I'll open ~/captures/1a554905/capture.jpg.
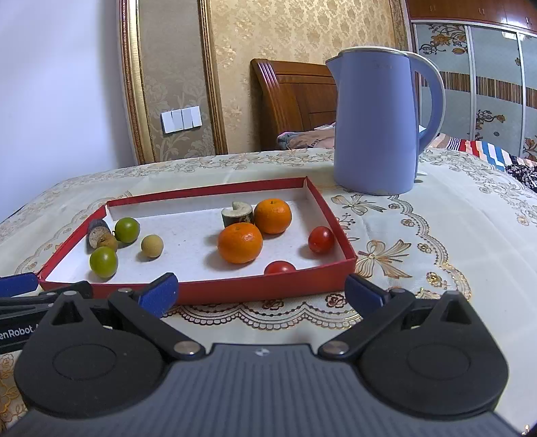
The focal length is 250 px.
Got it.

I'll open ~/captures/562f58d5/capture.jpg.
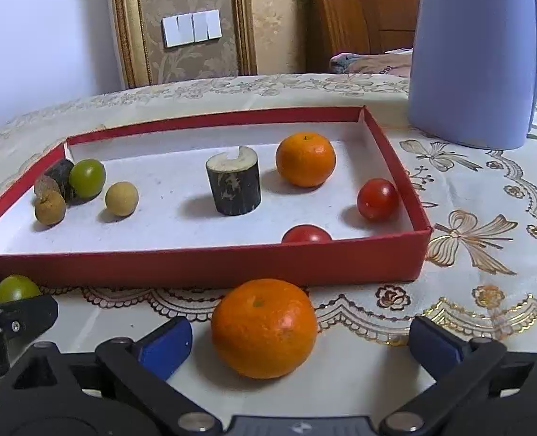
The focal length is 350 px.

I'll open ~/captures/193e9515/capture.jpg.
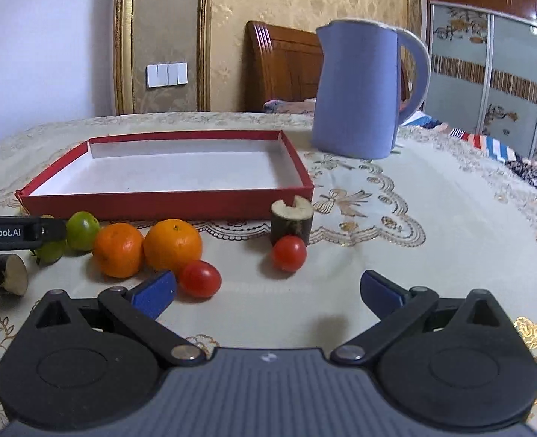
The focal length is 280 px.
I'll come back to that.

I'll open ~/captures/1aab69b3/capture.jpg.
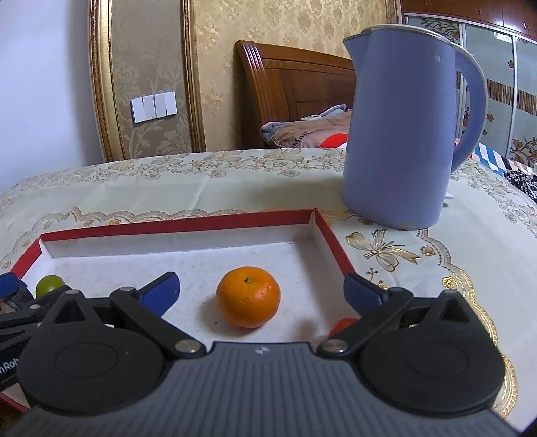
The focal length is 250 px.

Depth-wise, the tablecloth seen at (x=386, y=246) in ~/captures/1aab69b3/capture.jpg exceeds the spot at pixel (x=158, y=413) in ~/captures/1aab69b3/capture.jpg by 0.199 meters.
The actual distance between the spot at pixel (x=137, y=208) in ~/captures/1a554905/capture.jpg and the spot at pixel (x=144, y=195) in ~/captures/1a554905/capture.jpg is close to 0.021 meters.
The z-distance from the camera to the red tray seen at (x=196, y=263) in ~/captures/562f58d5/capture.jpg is 0.170 meters.
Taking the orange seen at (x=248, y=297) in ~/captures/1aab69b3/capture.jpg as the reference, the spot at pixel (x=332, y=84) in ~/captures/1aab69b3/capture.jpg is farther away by 1.221 meters.
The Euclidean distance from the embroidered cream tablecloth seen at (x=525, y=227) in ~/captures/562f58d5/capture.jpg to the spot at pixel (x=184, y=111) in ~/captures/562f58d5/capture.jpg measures 0.423 meters.
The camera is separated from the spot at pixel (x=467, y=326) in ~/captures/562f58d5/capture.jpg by 0.146 meters.
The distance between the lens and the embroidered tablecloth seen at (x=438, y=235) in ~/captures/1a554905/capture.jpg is 0.253 meters.
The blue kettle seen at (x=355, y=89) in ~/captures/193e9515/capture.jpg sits 0.391 meters from the camera.
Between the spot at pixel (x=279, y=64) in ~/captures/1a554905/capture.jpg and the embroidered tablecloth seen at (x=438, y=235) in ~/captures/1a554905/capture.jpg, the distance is 1.257 meters.
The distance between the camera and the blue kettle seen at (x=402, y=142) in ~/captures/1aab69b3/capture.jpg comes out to 0.227 meters.
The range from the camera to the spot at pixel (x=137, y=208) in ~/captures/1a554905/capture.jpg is 0.349 meters.
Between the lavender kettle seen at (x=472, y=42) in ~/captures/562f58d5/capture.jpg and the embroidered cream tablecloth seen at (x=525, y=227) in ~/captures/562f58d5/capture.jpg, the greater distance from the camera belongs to the lavender kettle.
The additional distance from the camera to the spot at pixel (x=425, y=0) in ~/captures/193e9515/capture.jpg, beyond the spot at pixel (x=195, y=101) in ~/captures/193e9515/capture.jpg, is 1.153 meters.
